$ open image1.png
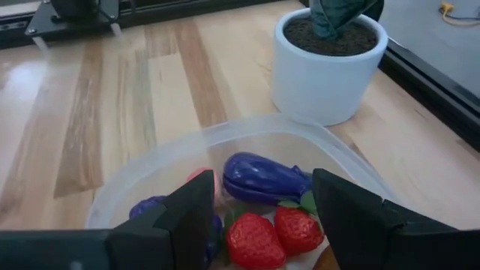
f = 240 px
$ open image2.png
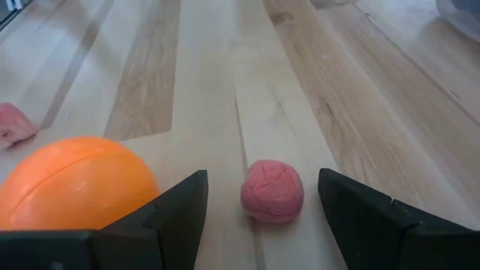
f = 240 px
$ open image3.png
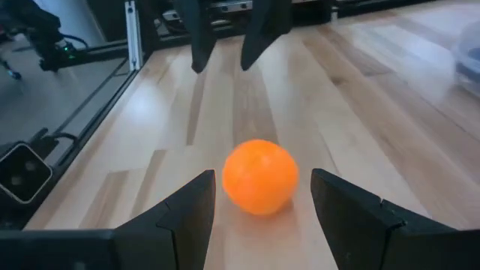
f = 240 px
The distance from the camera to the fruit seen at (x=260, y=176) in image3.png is 15.3 cm.
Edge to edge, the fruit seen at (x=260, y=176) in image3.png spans 5.1 cm.
